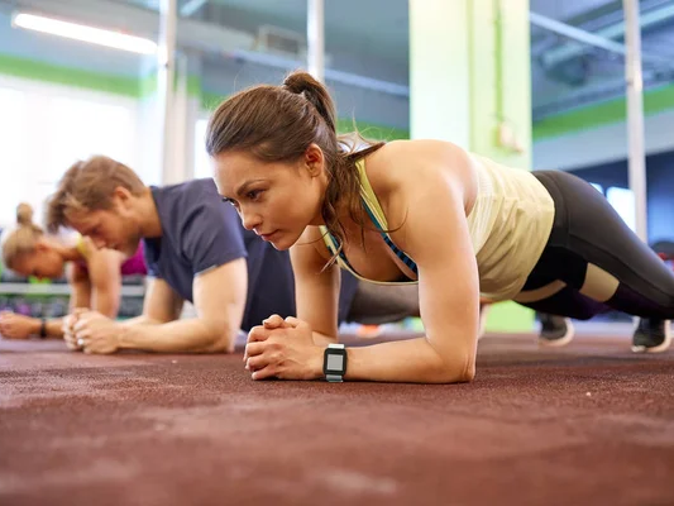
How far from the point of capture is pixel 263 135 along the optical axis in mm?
1115

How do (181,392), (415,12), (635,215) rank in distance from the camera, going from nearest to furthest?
(181,392) < (635,215) < (415,12)

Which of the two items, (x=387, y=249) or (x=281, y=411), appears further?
(x=387, y=249)

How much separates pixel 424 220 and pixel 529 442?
18.9 inches

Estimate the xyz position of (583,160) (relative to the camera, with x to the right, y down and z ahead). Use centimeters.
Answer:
(324, -122, 877)

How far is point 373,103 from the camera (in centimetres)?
925

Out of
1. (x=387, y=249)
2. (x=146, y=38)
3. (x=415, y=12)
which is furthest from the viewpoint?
(x=146, y=38)

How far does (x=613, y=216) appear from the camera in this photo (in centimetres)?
157

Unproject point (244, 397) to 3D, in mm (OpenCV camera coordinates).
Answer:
(-134, 210, 970)

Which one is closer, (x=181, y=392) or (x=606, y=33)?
(x=181, y=392)

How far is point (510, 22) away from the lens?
4.47 m

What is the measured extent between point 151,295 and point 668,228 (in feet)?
23.4

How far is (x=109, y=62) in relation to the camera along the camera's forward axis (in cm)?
736

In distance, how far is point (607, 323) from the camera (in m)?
7.30

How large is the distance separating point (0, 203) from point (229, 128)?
6744 mm

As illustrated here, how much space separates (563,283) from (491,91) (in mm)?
2904

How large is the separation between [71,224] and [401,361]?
4.38 ft

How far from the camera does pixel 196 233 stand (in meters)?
1.93

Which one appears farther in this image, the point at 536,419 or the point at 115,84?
the point at 115,84

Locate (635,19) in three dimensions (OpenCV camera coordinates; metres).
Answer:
(1.78, -1.39, 3.99)

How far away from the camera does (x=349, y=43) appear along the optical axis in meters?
7.71

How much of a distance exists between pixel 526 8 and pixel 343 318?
3.24 meters

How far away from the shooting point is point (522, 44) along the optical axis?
14.9 feet
